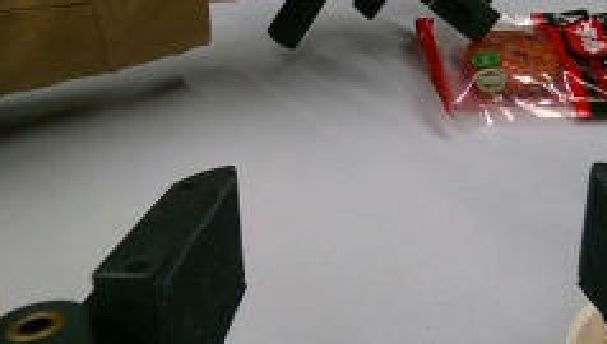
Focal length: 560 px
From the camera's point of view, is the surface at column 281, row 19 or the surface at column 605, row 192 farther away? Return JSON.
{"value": "surface at column 281, row 19"}

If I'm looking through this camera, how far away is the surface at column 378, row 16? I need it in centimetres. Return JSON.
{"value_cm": 44.7}

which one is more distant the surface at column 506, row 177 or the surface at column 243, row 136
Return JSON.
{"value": "surface at column 243, row 136"}

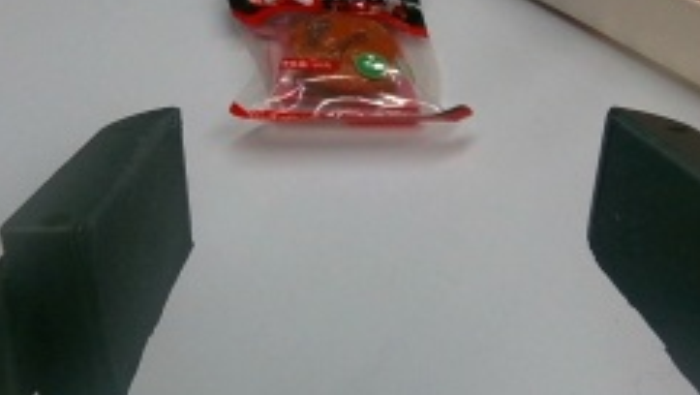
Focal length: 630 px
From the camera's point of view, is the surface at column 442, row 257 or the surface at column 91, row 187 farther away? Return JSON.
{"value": "surface at column 442, row 257"}

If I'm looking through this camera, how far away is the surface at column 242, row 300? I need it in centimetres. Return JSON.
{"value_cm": 24.2}

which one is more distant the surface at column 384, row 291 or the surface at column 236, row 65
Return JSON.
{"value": "surface at column 236, row 65"}

